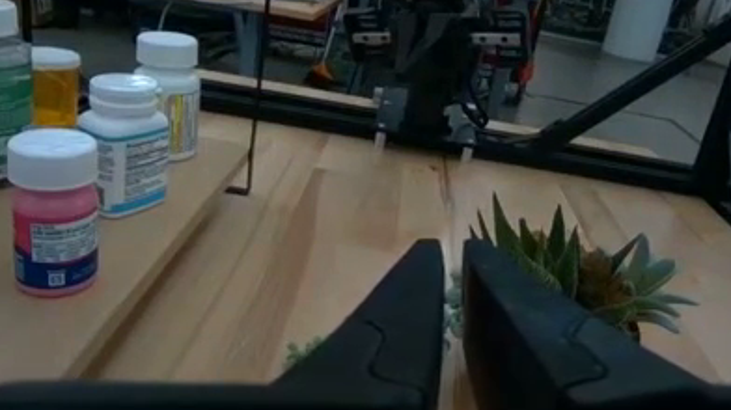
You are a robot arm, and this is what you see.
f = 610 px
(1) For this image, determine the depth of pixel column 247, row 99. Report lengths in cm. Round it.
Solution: 77 centimeters
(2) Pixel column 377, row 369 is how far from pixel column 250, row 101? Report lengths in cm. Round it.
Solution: 73 centimeters
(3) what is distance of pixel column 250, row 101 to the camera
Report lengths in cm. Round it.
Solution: 77 centimeters
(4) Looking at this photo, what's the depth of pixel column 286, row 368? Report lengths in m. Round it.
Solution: 0.36 meters
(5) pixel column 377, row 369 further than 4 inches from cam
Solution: nope
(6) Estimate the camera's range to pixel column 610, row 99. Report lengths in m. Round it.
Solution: 0.70 meters
